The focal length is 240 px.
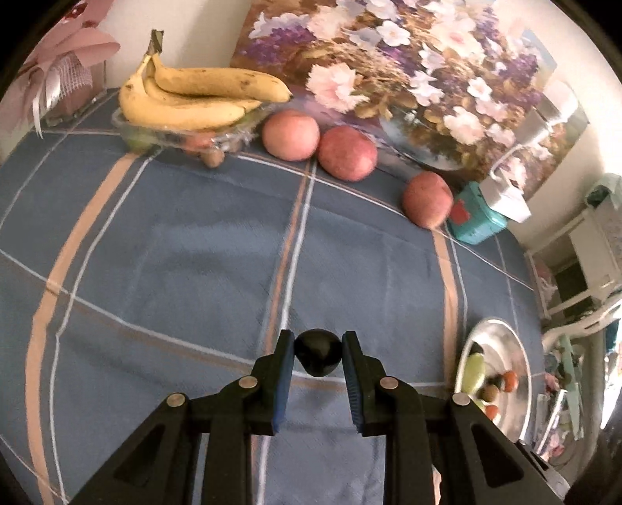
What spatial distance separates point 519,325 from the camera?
32.8cm

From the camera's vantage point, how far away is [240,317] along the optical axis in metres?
0.185

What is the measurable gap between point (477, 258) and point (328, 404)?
0.353m

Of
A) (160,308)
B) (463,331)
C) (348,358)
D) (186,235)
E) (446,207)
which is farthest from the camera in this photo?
(446,207)

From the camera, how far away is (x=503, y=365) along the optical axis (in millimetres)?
262

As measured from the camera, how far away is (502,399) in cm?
23.2

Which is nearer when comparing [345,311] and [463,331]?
[345,311]

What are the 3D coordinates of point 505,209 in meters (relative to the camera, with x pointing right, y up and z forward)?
(0.304, 0.077, 0.285)

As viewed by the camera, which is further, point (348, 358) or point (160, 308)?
point (160, 308)

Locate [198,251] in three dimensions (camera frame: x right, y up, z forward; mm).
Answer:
(-100, 2, 199)

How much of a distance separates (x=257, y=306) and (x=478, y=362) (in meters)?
0.255

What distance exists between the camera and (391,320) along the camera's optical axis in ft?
0.756

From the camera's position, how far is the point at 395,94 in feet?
0.881

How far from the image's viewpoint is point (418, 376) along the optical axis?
0.689ft

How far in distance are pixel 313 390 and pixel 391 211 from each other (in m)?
0.244

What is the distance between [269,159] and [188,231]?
139mm

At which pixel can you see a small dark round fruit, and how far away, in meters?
(318, 352), 0.110 meters

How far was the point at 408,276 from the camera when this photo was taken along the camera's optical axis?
264 mm
